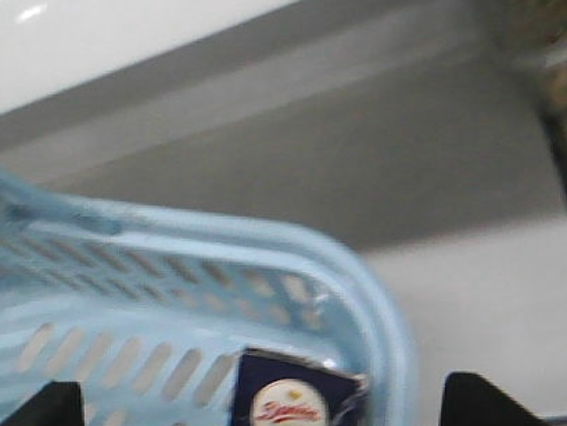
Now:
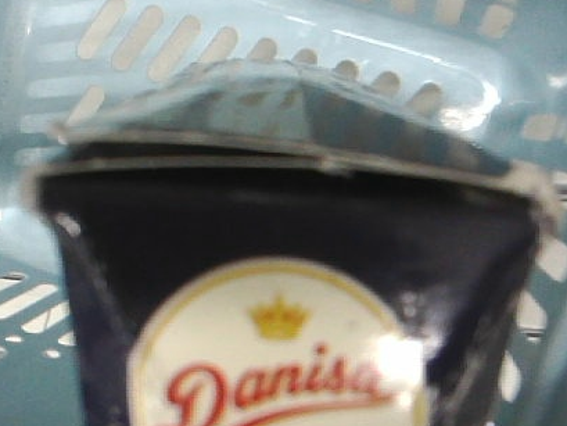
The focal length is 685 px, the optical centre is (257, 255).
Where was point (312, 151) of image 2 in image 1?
moved
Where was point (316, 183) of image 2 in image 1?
moved
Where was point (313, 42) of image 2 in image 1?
[197, 343]
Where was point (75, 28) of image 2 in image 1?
[13, 350]
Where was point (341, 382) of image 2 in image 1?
moved
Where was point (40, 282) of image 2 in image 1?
out of view
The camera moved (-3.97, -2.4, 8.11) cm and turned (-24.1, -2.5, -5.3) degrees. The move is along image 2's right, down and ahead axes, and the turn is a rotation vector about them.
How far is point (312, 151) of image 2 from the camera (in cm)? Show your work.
In image 1: it moved, so can't triangulate
Depth by eye: about 6.6 cm
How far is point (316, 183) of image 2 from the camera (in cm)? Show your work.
In image 1: it moved, so can't triangulate
Depth by eye: about 6.4 cm
